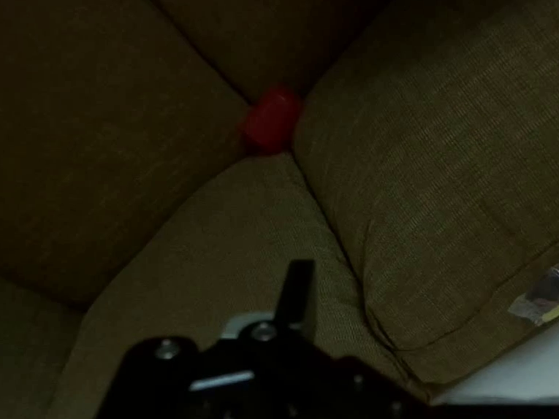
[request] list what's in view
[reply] Sofa cushions, a red object, a clear plastic-looking scrap, a white surface, black gripper
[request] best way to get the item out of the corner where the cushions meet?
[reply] Reach in slowly, grip it gently, lift straight out
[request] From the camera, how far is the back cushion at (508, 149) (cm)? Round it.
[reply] 57 centimeters from the camera.
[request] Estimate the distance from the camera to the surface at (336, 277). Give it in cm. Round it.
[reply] Its depth is about 72 centimeters.
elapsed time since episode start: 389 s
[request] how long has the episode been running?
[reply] 389 s
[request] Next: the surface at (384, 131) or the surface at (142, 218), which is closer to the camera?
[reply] Going with the surface at (384, 131).
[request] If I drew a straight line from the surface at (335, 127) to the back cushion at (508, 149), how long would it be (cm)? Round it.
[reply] Looks like 26 centimeters.
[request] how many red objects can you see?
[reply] One
